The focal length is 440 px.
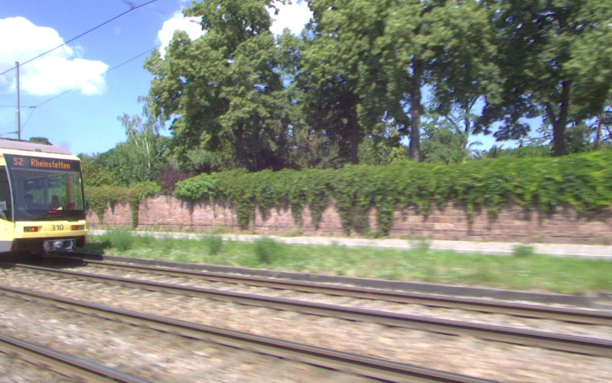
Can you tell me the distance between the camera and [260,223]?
812 inches

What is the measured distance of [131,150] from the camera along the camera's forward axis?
4993 centimetres

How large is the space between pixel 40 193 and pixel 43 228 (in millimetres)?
3432

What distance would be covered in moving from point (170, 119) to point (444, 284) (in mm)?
23961

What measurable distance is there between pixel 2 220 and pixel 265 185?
33.4 ft

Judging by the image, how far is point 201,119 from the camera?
81.2ft

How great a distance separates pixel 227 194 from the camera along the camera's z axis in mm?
21431

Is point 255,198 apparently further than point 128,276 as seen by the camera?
Yes

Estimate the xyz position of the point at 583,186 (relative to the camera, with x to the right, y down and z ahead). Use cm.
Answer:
(845, -15, 1275)

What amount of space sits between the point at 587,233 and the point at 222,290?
11215mm

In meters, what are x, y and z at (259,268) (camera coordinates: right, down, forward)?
(-1.06, 1.71, 10.11)

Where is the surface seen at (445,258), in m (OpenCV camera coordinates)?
(3.13, 1.45, 9.56)

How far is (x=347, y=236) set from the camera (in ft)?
57.7

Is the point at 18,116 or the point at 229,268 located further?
the point at 18,116

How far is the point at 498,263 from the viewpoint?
8.94 metres

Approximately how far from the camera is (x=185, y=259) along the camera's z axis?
11827mm

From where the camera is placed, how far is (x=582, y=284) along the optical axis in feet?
21.8

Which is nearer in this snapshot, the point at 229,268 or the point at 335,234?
the point at 229,268

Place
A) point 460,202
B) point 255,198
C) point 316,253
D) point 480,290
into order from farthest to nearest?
point 255,198, point 460,202, point 316,253, point 480,290

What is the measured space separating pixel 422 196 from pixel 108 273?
10525mm

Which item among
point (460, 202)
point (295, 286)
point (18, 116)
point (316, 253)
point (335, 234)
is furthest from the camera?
point (18, 116)

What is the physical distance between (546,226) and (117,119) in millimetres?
49879

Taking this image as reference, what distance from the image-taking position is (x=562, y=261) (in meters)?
8.96
